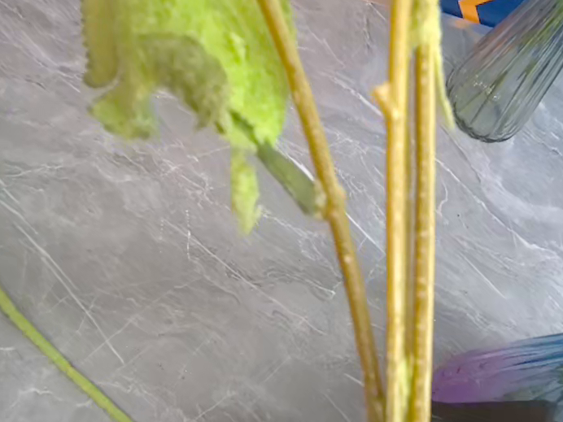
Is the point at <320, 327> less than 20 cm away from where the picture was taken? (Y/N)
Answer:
N
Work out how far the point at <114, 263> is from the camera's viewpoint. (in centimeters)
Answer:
44 cm
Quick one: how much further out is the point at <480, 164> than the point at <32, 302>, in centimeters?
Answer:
18 cm
